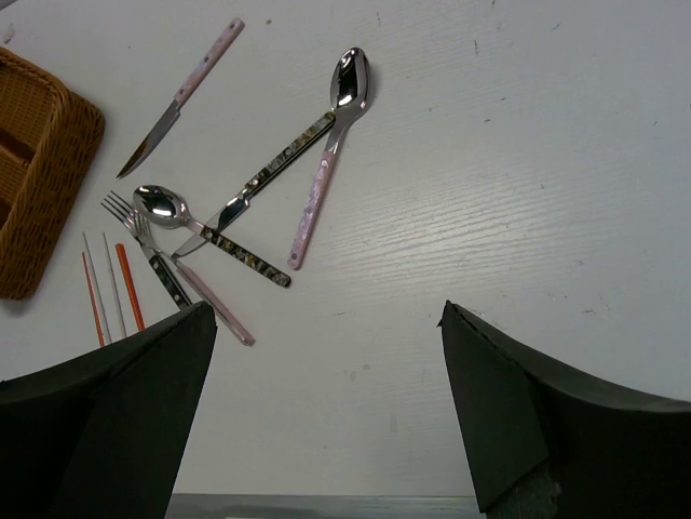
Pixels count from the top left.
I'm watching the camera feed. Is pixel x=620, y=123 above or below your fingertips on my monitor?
Above
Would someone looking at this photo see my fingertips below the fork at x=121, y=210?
Yes
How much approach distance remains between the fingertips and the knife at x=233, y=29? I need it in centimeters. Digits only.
41.4
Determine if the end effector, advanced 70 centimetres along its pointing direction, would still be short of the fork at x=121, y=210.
No
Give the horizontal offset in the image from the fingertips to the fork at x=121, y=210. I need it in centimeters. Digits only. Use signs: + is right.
-26.5
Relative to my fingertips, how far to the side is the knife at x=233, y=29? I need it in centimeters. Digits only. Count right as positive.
-12.1
